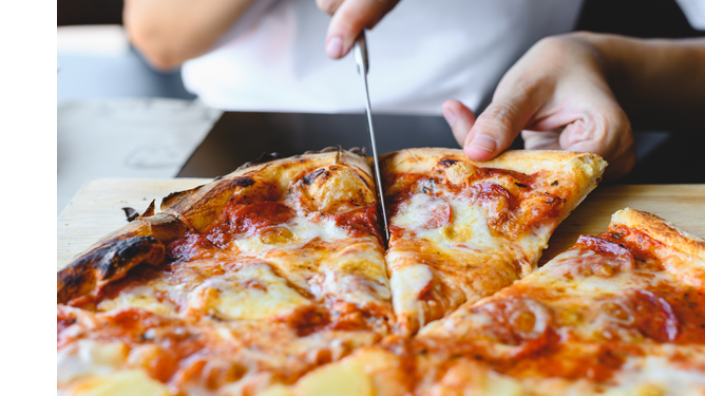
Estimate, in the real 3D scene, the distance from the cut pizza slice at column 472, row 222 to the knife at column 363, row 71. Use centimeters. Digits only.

12.5

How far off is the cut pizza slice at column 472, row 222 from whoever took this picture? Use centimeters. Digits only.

38.0

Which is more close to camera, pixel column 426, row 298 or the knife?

pixel column 426, row 298

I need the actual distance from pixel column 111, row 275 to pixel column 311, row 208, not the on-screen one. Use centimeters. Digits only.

11.6

